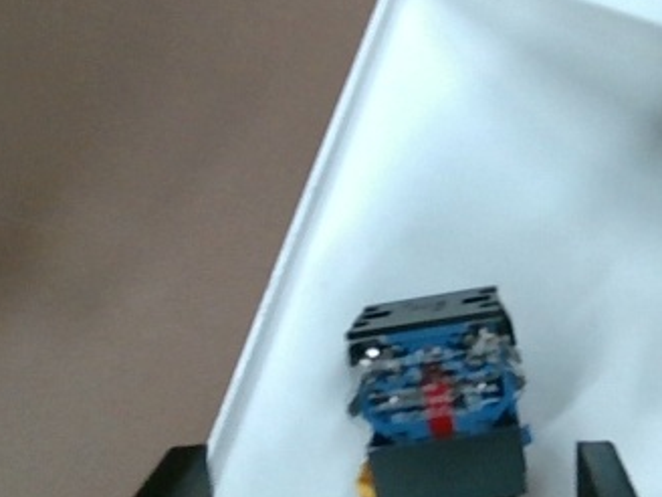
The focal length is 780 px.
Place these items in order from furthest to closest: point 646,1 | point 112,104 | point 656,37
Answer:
point 112,104, point 656,37, point 646,1

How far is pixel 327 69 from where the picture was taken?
1.067 feet

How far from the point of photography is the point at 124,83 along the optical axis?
1.121ft

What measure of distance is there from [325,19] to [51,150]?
0.433 ft

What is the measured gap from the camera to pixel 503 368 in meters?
0.174

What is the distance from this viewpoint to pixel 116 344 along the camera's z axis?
0.366 m

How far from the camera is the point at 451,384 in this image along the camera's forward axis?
0.577 feet

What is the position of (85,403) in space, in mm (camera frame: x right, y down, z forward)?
(-108, 68, 374)

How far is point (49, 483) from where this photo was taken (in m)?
0.385

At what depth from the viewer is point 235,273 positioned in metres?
0.349

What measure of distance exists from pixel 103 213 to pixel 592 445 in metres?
0.261

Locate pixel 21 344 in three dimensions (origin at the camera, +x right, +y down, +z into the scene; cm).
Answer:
(-13.6, 4.2, 37.5)

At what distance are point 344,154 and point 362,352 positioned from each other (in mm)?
85

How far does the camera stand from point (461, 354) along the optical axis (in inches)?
7.06

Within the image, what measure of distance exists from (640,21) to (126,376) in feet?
0.938

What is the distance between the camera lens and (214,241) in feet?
1.142

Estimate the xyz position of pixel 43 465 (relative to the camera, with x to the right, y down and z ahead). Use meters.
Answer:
(-0.128, 0.097, 0.384)

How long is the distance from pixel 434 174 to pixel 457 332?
0.075 meters

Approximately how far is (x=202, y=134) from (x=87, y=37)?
0.206ft

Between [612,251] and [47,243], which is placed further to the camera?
[47,243]

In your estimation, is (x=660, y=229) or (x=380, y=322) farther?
(x=660, y=229)

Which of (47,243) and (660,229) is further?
(47,243)

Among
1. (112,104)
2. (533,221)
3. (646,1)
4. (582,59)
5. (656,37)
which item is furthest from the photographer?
(112,104)
